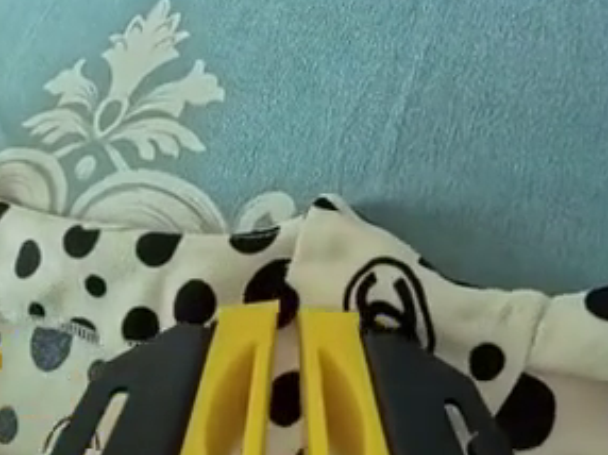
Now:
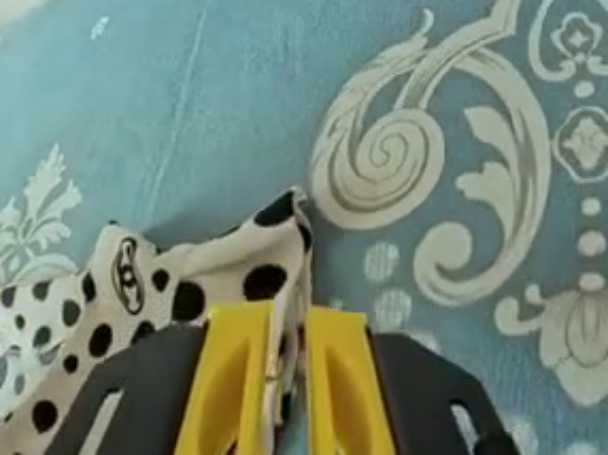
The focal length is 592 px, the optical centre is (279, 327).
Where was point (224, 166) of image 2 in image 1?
[532, 135]
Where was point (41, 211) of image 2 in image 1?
[138, 94]
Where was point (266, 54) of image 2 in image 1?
out of view
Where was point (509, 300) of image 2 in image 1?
out of view
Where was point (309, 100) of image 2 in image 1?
out of view
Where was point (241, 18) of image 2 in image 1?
out of view
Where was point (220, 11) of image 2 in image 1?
out of view
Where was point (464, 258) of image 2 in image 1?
out of view
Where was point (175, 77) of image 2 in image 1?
out of view
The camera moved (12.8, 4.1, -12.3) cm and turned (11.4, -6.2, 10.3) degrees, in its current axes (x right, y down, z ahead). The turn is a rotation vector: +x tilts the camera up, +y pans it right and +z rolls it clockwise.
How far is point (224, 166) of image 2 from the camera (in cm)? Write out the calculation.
Same point in image 1: (532, 135)
Lens distortion: too large to triangulate
Estimated depth: about 31.0 cm
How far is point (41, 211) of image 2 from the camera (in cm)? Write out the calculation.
Same point in image 1: (138, 94)
Lens distortion: too large to triangulate
Estimated depth: about 42.5 cm
